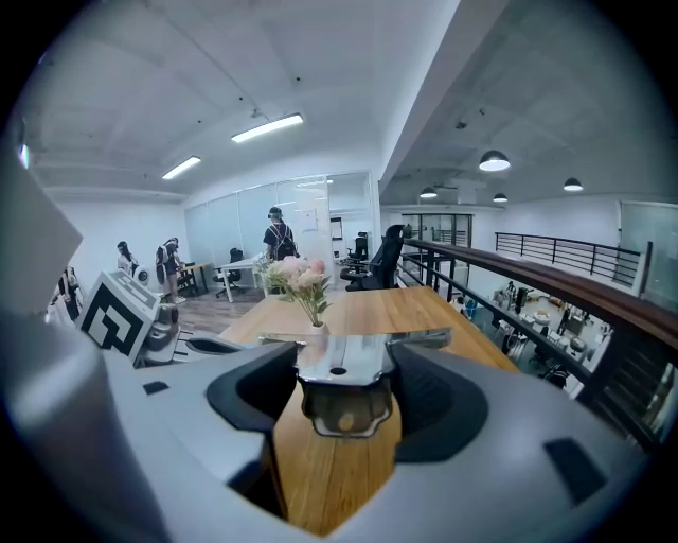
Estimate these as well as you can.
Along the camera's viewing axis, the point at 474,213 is 4.33 meters out.
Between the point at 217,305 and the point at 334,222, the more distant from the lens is the point at 334,222.
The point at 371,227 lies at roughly 3.39 meters from the camera.
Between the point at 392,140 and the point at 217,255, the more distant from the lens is the point at 217,255.
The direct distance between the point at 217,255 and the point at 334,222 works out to 3.34 meters.
